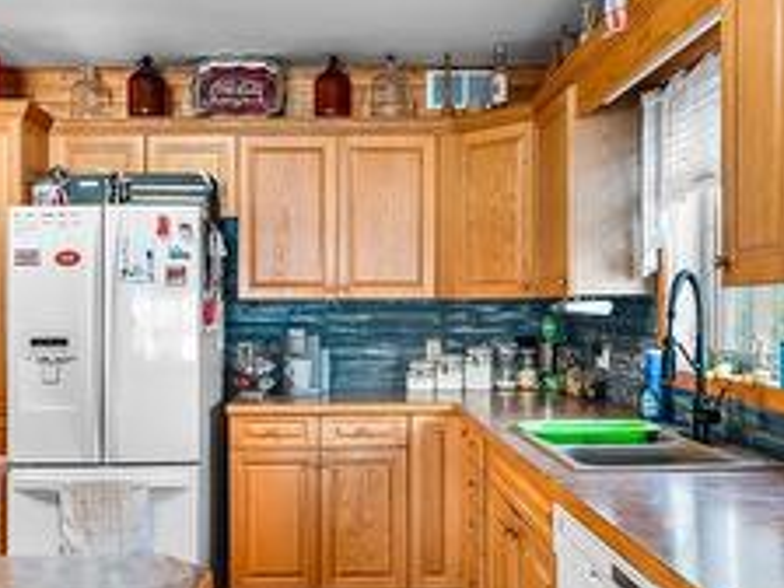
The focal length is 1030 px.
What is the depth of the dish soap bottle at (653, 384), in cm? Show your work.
Endpoints: (654, 346), (652, 420)
Physical span ~ 25.2 cm
Apparent span = sqrt((654 - 652)**2 + (420 - 346)**2) = 74 px
Distance = focal length * physical span / apparent span = 1030 * 25.2 / 74 = 350.8 cm
